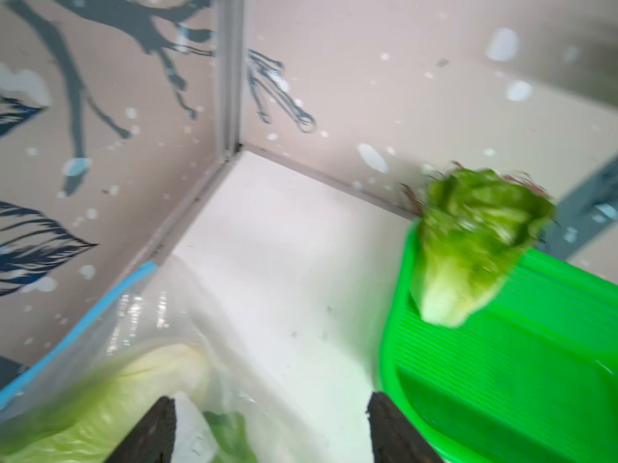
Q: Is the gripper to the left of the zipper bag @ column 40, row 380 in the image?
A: No.
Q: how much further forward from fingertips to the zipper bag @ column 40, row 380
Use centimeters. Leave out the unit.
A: 10.7
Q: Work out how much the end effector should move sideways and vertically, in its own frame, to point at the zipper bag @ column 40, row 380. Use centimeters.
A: 19.7 to the left, 11.9 down
